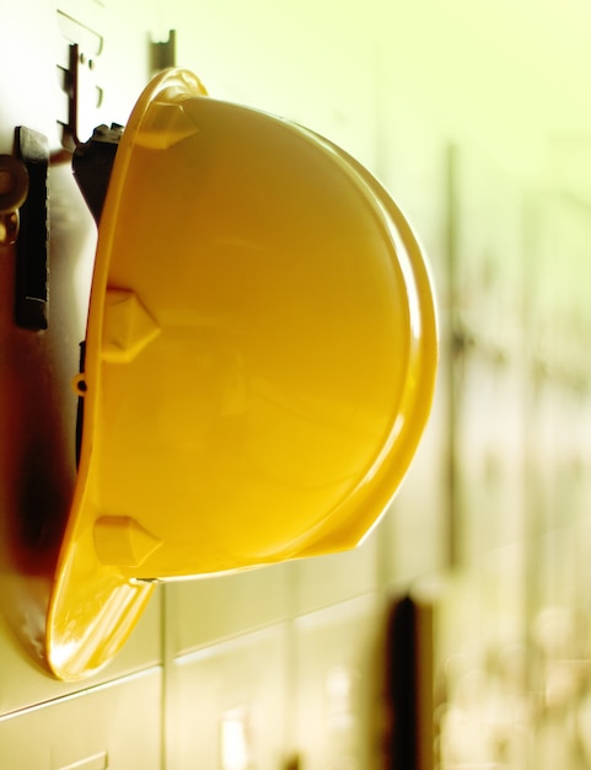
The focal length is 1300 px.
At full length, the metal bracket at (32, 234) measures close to 102 millimeters.
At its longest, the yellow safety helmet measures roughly 268 millimeters.
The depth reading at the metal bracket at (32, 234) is 673 millimeters.
